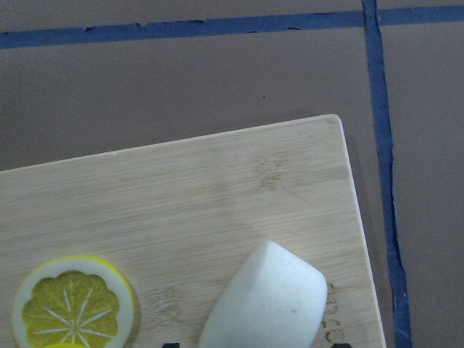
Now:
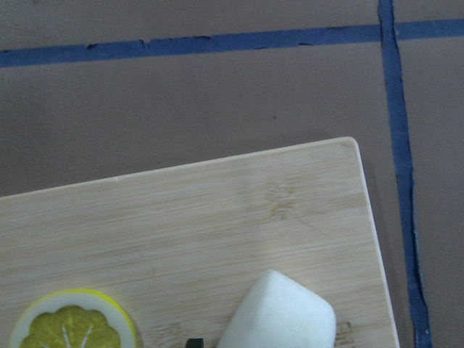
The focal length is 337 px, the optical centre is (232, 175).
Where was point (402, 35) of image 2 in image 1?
[383, 21]
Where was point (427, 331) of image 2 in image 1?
[404, 294]
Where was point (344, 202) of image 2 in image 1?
[328, 174]
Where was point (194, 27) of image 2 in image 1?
[188, 12]
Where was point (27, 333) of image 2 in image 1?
[30, 298]
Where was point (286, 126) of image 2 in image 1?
[274, 105]
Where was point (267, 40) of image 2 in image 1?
[257, 25]
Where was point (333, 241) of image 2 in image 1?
[318, 210]
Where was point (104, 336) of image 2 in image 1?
[103, 298]
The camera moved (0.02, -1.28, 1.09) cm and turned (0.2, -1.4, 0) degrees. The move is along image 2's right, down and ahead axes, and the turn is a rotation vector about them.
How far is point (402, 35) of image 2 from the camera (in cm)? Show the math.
Match in image 1: (383, 21)
Lens distortion: small
Corrected for the turn = (383, 21) rotated by (-0.2, 1.4, 0) degrees = (393, 21)
Parallax in y = 21 - 35 = -14 px
Pixels from centre = 21 - 175 = -154 px
Depth = (focal length * move down - pixels from centre * move ahead) / parallax = (337 * (-1.28) - (-154) * 1.09) / (-14) = (-431.36 - (-167.86)) / (-14) = -263.5 / (-14) = 18.8 cm
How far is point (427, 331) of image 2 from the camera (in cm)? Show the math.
Match in image 1: (404, 294)
Lens distortion: small
Corrected for the turn = (404, 294) rotated by (-0.2, 1.4, 0) degrees = (415, 297)
Parallax in y = 297 - 331 = -34 px
Pixels from centre = 297 - 175 = 122 px
Depth = (focal length * move down - pixels from centre * move ahead) / parallax = (337 * (-1.28) - 122 * 1.09) / (-34) = (-431.36 - 132.98) / (-34) = -564.34 / (-34) = 16.6 cm
